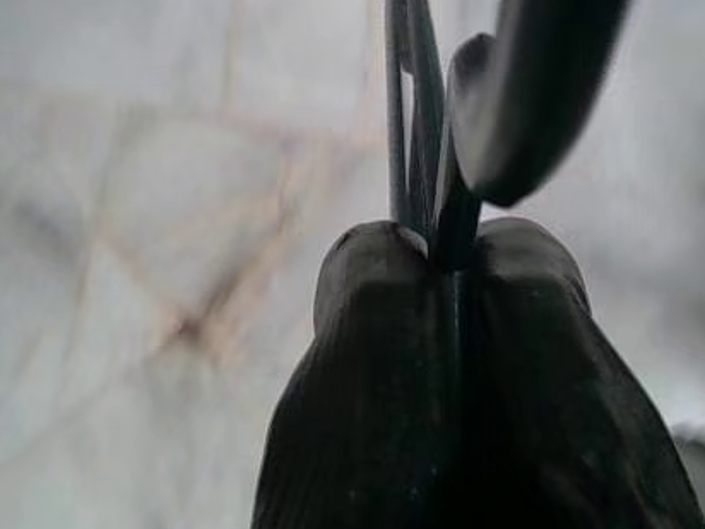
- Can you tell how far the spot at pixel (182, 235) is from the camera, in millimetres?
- Close to 702 mm.
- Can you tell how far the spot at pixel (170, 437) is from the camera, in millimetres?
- Close to 689 mm.
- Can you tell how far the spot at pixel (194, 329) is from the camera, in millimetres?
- Close to 692 mm.
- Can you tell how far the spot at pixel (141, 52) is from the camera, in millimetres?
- Close to 731 mm.
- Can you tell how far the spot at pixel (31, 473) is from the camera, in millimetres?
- Close to 713 mm.
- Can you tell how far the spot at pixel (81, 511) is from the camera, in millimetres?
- Close to 700 mm.
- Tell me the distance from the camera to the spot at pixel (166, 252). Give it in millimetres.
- 703 mm or so.
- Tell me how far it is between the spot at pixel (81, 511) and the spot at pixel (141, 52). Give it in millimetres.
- roughly 462 mm
